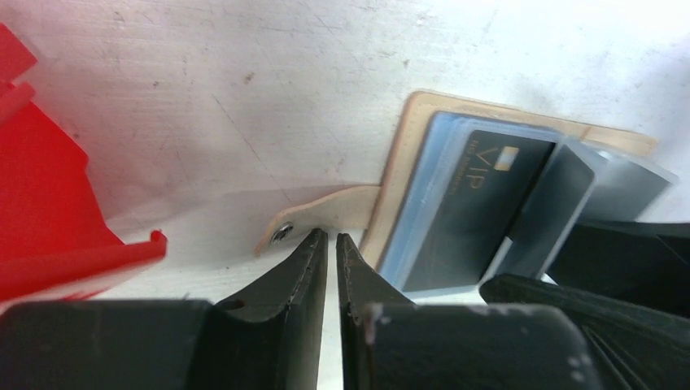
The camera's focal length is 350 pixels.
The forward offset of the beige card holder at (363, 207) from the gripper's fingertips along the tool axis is 1.3 centimeters.
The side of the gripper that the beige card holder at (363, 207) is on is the right.
